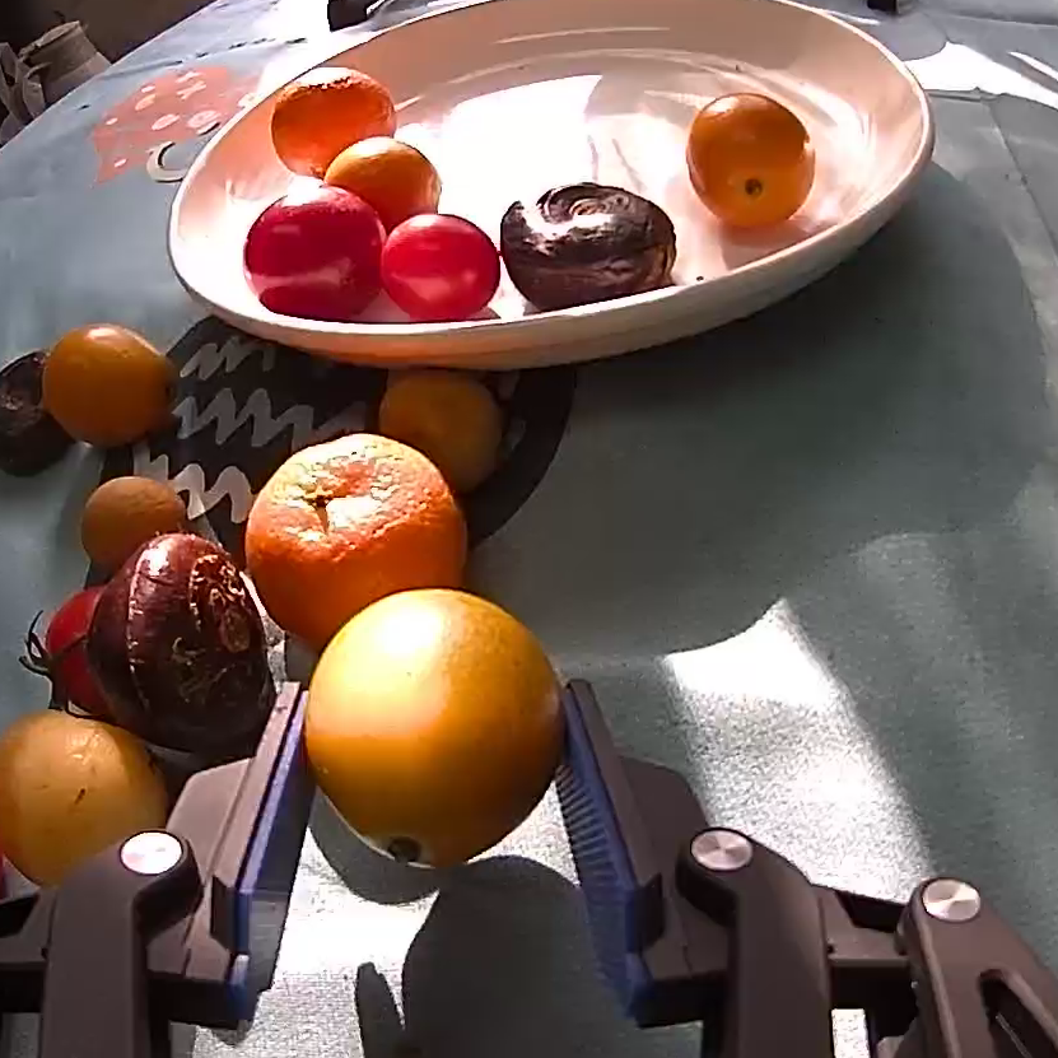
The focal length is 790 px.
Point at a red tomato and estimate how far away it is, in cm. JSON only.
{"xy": [439, 270], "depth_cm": 19.1}
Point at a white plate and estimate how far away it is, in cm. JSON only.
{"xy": [525, 92], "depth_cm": 29.5}
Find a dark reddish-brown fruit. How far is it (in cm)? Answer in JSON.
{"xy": [178, 643], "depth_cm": 13.6}
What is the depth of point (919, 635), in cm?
12.4
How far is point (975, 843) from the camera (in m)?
0.099
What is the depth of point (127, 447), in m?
0.232
